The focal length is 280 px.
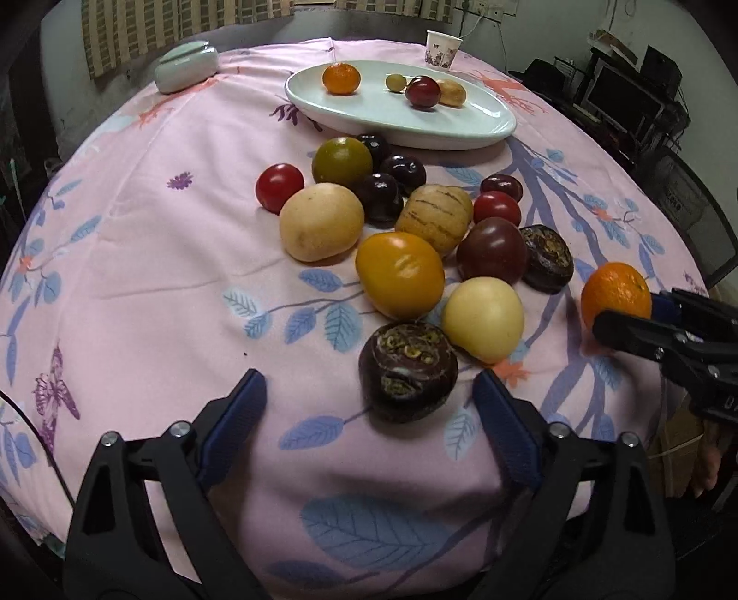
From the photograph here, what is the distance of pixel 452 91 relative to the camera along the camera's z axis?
268 mm

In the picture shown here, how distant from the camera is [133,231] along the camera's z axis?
153 mm

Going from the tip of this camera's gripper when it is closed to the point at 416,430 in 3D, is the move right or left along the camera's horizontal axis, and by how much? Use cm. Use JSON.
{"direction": "right", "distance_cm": 1.9}

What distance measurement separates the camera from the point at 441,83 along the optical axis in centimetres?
26.9

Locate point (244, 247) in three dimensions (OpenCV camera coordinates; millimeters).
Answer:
(-71, -26, 151)

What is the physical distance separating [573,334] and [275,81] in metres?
0.463

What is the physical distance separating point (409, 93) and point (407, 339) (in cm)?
27.8

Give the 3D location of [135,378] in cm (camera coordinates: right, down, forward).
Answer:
(-11.9, 4.3, 10.3)

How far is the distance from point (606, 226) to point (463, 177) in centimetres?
15.9

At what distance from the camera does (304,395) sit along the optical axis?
0.110 meters

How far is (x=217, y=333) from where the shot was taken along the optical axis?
0.405 feet

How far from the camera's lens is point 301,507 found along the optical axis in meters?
0.078

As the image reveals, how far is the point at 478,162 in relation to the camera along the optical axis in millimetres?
228

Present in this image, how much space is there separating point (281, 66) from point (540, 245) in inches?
20.37

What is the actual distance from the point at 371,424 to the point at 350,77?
1.099 ft

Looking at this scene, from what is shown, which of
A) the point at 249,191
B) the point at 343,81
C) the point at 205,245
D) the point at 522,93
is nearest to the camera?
the point at 205,245

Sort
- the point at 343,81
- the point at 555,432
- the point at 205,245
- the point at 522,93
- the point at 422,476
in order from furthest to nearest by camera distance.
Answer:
the point at 522,93 → the point at 343,81 → the point at 205,245 → the point at 422,476 → the point at 555,432

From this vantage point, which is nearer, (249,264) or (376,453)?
(376,453)

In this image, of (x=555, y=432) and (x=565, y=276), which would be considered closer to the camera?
(x=555, y=432)

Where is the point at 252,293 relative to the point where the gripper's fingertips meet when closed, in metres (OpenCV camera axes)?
(-0.059, -0.035, 0.007)

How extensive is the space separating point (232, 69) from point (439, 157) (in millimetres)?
479

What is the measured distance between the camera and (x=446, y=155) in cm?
22.4

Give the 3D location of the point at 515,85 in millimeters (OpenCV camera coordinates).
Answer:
(307, -433, 413)

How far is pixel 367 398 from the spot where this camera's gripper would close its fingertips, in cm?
2.1

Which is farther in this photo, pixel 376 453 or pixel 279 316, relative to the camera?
pixel 279 316

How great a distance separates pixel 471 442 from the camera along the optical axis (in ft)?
0.302

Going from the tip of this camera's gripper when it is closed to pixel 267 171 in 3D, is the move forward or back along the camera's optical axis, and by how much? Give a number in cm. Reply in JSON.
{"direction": "forward", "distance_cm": 2.6}
